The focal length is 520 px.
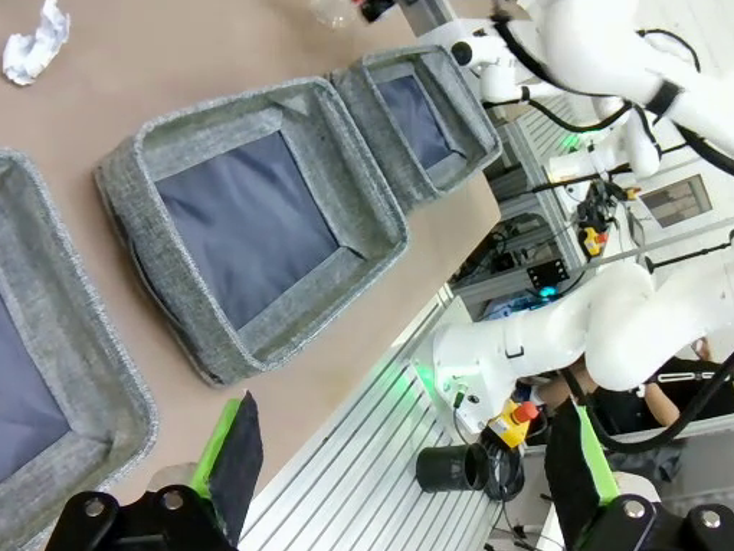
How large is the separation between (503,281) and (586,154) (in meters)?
0.525

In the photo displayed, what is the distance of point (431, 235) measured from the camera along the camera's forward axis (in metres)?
0.810

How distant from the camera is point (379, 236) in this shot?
59.9 cm

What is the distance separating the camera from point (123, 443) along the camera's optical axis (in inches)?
12.94

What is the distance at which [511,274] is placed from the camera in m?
1.750

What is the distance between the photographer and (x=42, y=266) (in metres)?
0.314

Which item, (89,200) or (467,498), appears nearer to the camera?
(89,200)

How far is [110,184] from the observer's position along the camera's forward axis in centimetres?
39.0

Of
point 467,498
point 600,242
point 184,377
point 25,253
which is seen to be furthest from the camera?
point 600,242

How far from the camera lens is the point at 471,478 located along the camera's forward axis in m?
0.800

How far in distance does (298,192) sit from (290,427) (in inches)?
10.69

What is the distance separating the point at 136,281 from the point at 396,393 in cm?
50.5

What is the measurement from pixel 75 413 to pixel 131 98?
30.7cm

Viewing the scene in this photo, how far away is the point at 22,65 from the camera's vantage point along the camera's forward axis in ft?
1.207

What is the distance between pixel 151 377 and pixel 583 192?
150.6 centimetres

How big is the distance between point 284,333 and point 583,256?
1359 mm

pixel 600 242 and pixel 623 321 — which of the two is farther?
pixel 600 242

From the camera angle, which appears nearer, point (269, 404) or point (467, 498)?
point (269, 404)

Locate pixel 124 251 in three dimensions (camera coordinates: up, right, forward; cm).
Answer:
(2.2, -20.9, 41.8)

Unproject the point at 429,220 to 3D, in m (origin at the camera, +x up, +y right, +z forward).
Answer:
(0.086, 0.098, 0.815)

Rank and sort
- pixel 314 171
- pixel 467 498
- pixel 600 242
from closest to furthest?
pixel 314 171
pixel 467 498
pixel 600 242

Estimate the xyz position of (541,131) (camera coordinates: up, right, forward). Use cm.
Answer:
(46.9, 56.8, 159.5)

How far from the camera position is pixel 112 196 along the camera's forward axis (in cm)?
39.2
